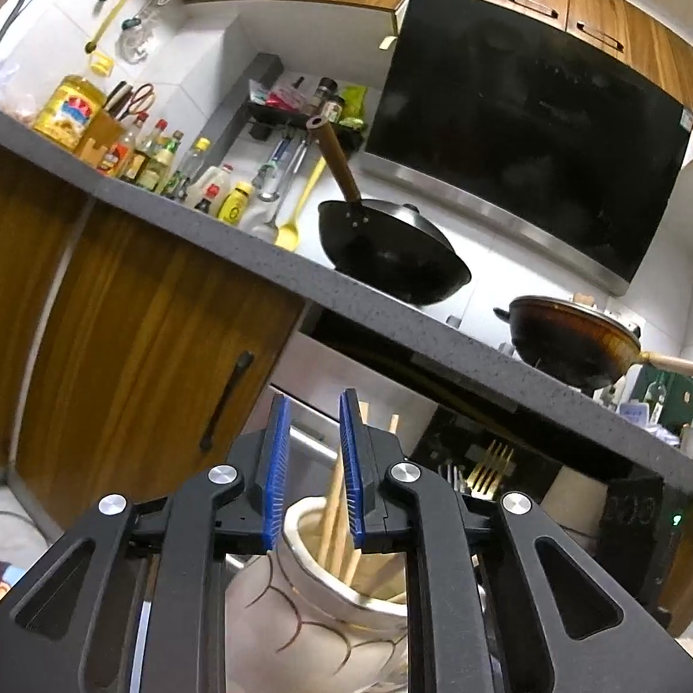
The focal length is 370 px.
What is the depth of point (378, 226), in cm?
62.4
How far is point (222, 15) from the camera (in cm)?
93.0
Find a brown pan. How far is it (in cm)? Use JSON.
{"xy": [579, 337], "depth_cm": 52.7}
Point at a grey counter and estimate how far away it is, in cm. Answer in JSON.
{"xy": [200, 231], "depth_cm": 47.3}
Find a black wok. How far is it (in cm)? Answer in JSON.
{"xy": [395, 255], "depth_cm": 64.8}
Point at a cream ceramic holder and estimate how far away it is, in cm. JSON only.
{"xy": [319, 587], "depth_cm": 10.3}
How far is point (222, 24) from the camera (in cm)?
92.7
